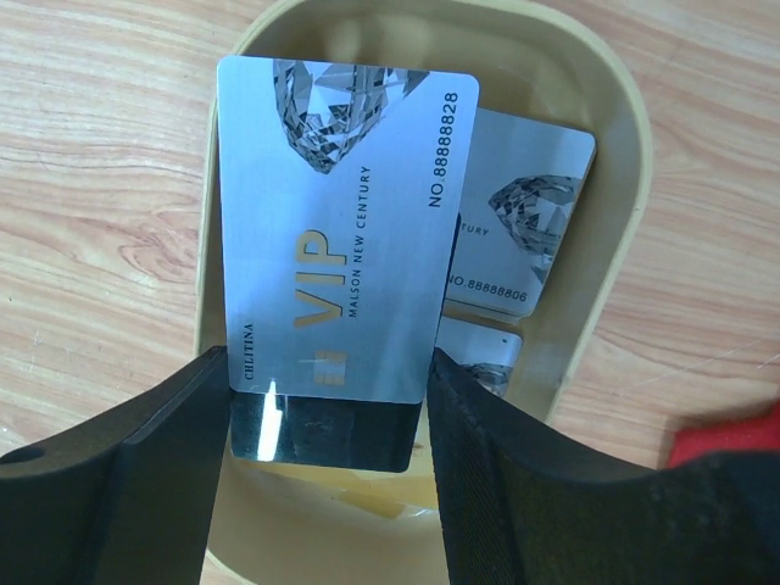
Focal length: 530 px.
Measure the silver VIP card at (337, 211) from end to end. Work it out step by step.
Physical size ≈ 8.0 cm
Edge pixels: (324, 397), (349, 65)
Size in pixels = √((349 - 324)² + (397 - 65)²) = 333 px
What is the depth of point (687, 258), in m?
0.159
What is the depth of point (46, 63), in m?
0.167
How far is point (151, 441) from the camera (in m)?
0.086
